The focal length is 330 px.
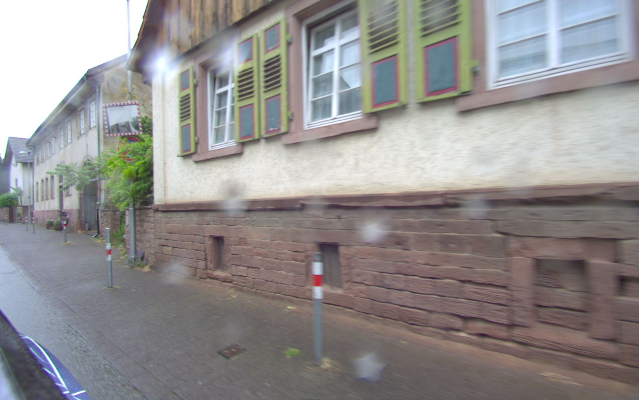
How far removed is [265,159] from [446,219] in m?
2.61

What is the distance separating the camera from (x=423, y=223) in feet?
10.4

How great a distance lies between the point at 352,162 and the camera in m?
3.76

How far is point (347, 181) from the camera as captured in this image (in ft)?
12.5

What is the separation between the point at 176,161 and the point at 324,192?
11.9ft

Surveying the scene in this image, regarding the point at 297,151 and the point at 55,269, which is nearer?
the point at 297,151

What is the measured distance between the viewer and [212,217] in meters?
5.39

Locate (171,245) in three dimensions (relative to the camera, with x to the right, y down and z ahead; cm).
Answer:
(-275, 87, 636)

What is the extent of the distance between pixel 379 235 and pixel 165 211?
4625 millimetres

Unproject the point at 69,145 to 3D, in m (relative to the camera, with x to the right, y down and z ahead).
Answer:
(-14.56, -3.06, 19.73)

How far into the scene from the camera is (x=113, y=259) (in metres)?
9.02

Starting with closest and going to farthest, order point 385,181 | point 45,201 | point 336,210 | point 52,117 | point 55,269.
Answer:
point 385,181 < point 336,210 < point 55,269 < point 52,117 < point 45,201

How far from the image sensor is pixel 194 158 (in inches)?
227

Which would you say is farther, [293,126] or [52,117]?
[52,117]

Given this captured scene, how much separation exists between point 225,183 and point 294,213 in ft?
5.14

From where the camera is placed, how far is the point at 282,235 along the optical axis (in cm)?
442

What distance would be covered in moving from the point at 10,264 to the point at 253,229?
341 inches

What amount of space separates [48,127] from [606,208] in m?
28.6

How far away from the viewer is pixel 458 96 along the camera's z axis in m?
3.02

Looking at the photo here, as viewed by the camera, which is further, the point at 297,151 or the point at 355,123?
the point at 297,151

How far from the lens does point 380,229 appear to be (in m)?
3.48

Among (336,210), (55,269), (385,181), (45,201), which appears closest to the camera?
(385,181)

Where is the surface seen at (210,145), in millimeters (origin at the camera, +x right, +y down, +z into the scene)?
(-1855, -932, 5920)
